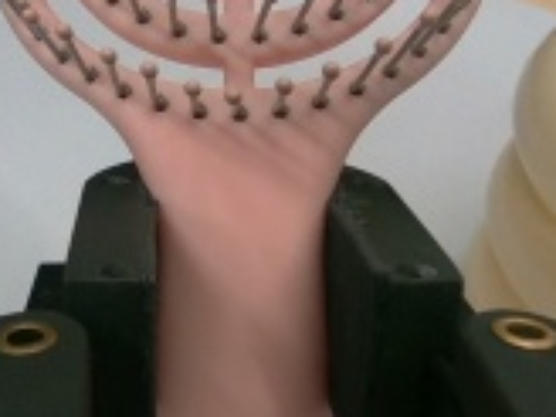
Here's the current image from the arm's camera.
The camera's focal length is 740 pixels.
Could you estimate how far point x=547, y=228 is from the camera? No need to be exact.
approximately 0.19 meters
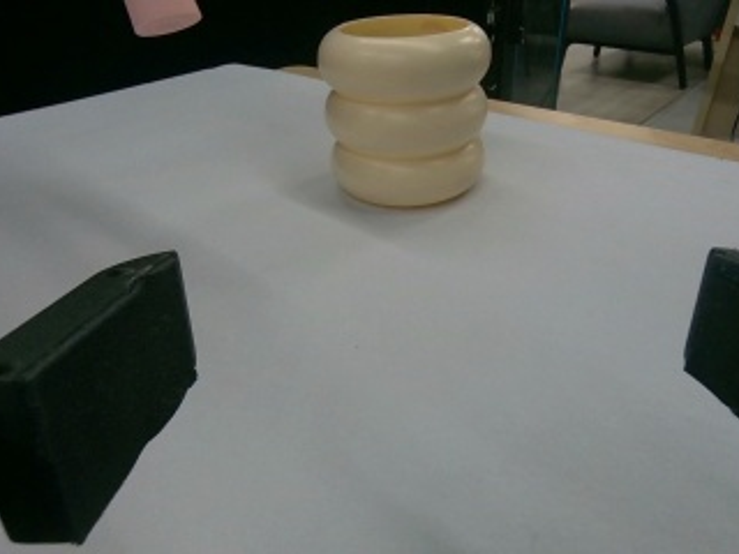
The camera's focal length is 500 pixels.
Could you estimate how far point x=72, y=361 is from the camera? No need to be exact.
approximately 0.06 meters
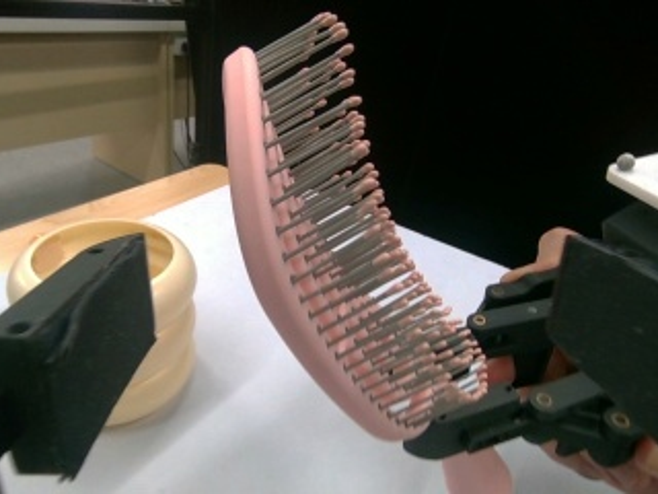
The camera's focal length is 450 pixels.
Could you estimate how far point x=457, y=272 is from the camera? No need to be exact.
approximately 0.49 meters
